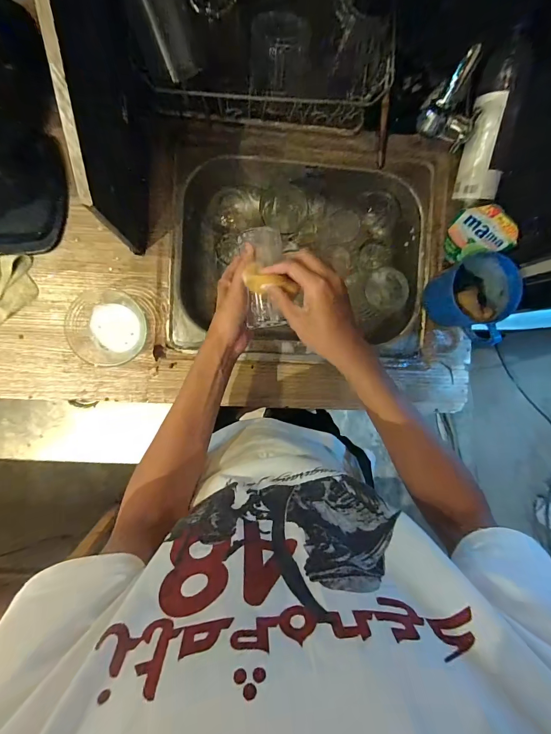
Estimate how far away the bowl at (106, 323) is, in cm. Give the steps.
Opposite edges: (64, 328), (148, 328)
Real span ≈ 13.7 cm
Span in pixels = 148 − 64 = 84 px
Focal length ≈ 330 px
Distance from the camera = focal length × real span ÷ span in pixels = 330 × 13.7 ÷ 84 = 53.8 cm
